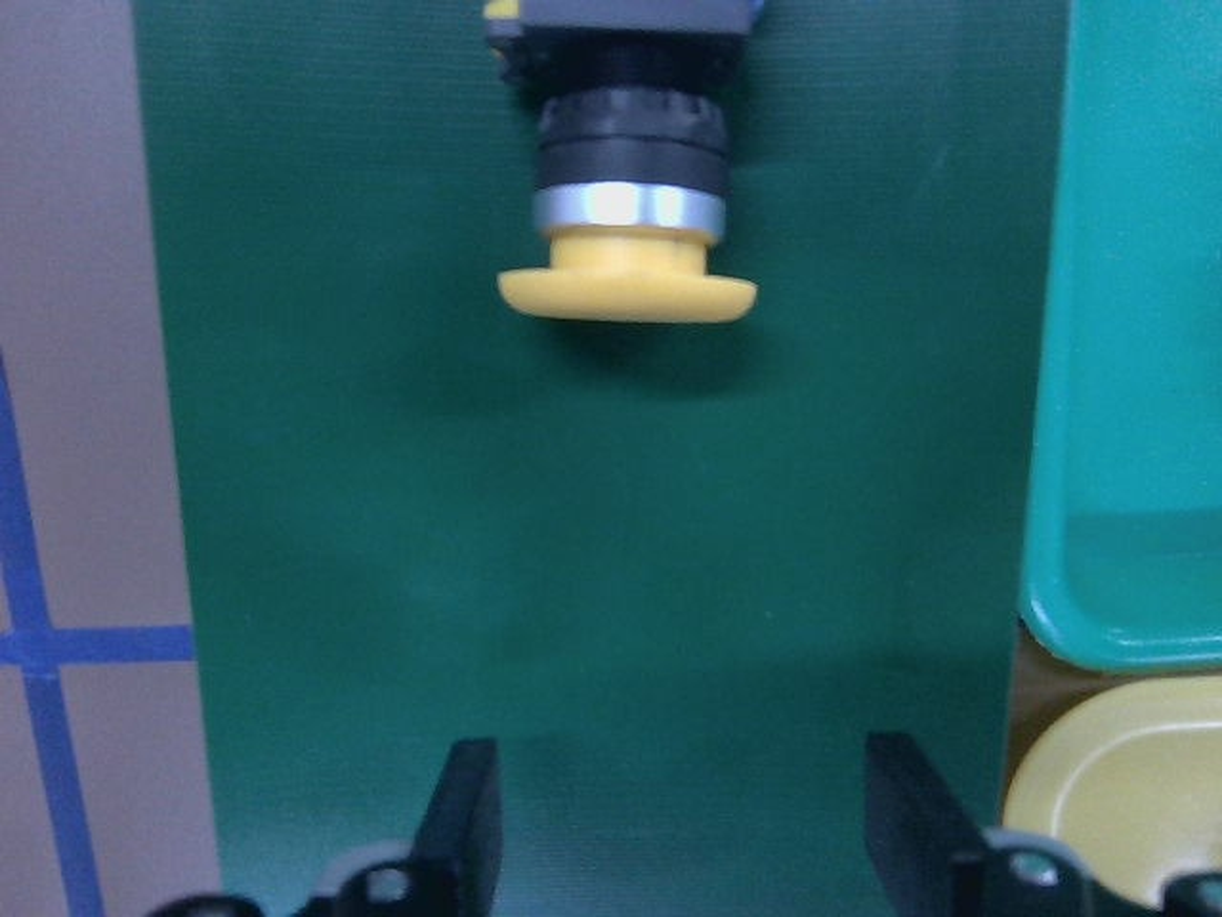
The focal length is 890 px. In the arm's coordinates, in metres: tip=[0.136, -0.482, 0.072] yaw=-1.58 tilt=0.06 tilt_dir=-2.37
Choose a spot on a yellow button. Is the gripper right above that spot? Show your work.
Yellow button: at (631, 291)
Going straight down, the gripper lands at: (675, 756)
Offset right in the picture ≈ -0.008 m
Offset up in the picture ≈ 0.086 m
Picture right, in the arm's axes = (cos(yaw), sin(yaw)) = (cos(-1.58), sin(-1.58)) = (-0.009, -1.000)
Picture up, in the arm's axes = (-sin(yaw), cos(yaw)) = (1.000, -0.009)
Move = offset right · picture right + offset up · picture up = -0.008 · (-0.009, -1.000) + 0.086 · (1.000, -0.009) = (0.086, 0.007) m
Goal = tip + move = (0.136, -0.482) + (0.086, 0.007) = (0.222, -0.475) m
Distance to move = √(0.086² + 0.007²) = 0.086 m
Lined up (within 0.02 m)? 0.086 ≥ 0.02, so no
